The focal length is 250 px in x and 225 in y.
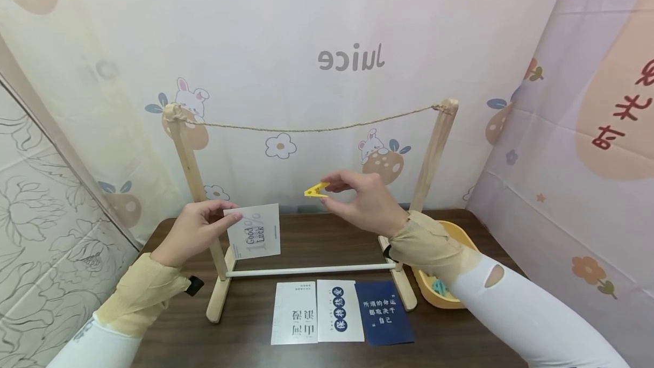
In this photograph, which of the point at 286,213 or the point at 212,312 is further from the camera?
the point at 286,213

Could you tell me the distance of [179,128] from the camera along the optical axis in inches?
14.00

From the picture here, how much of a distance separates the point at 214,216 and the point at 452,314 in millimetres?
536

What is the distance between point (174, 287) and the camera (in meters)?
0.344

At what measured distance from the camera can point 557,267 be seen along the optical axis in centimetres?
56.8

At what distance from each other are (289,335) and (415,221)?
381 millimetres

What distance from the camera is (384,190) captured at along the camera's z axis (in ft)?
1.153

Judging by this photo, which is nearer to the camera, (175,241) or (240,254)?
(175,241)

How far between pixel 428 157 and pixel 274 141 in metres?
0.418

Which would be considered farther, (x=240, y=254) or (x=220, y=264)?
(x=220, y=264)

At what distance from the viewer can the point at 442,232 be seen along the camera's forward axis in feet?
1.083

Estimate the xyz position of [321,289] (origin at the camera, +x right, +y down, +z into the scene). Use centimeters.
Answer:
(-1.4, 27.6, 58.7)

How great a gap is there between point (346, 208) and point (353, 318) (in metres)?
0.329

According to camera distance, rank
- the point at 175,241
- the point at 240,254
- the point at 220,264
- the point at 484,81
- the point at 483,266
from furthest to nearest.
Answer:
the point at 484,81 → the point at 220,264 → the point at 240,254 → the point at 175,241 → the point at 483,266

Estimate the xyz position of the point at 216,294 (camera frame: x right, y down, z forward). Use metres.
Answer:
(-0.251, 0.279, 0.554)

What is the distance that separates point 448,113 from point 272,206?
32.1cm

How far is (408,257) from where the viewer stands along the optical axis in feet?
1.113

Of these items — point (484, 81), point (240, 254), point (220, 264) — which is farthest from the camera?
point (484, 81)

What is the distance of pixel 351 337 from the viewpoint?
50.1cm

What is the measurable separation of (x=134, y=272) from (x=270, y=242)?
0.216m

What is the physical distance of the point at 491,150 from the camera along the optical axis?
69.2cm

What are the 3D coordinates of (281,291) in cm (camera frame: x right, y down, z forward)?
(-10.8, 27.9, 58.0)

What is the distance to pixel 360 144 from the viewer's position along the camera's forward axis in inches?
26.84
